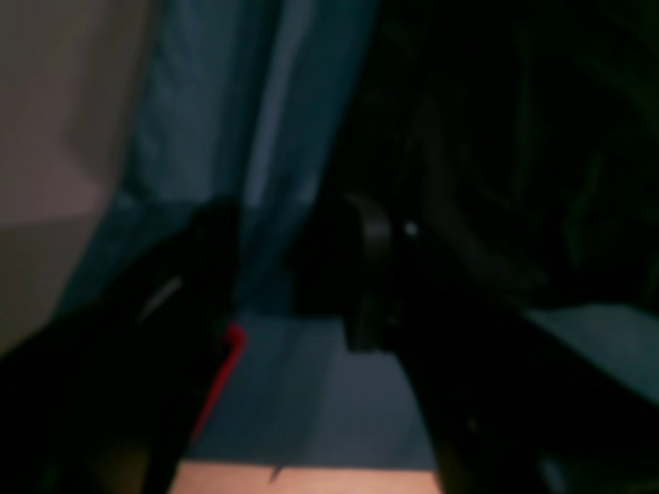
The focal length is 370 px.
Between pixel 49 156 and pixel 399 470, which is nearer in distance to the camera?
pixel 49 156

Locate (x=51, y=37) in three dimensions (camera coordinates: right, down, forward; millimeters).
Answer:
(-75, -56, 94)

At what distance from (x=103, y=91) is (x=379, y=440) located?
0.150 metres

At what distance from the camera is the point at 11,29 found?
9.1cm

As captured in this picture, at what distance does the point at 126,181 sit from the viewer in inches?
4.11

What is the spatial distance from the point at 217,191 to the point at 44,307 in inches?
2.40

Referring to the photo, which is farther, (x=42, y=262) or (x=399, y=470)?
(x=399, y=470)

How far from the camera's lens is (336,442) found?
13.8cm

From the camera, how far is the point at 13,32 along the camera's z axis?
9.1 cm

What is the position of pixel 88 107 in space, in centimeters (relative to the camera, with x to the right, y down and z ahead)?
(-6.8, -3.9, 9.9)

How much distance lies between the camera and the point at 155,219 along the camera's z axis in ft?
0.352

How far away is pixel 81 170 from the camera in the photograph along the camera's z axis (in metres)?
0.101

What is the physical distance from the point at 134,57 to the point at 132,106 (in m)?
0.013

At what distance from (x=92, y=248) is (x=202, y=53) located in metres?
0.065

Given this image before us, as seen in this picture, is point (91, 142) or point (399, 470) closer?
point (91, 142)

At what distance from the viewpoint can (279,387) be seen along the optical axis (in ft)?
0.417

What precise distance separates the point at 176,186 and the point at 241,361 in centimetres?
6.0

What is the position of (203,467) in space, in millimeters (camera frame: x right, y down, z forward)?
(-44, 76, 124)

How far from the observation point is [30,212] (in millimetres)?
99

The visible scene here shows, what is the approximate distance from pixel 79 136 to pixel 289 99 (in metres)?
0.061

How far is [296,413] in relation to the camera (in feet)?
0.430
